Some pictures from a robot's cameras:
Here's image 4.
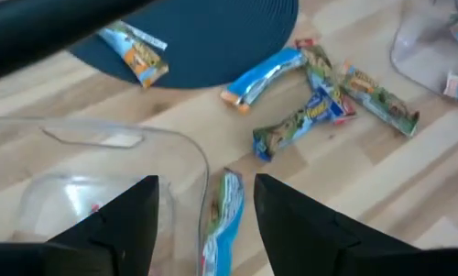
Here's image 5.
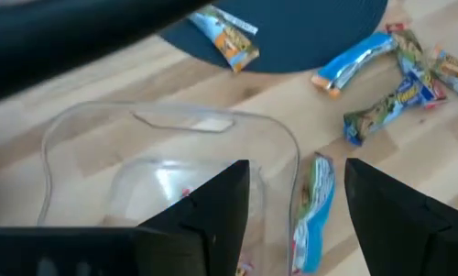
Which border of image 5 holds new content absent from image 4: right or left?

Left

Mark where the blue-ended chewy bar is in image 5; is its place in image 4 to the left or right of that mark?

Left

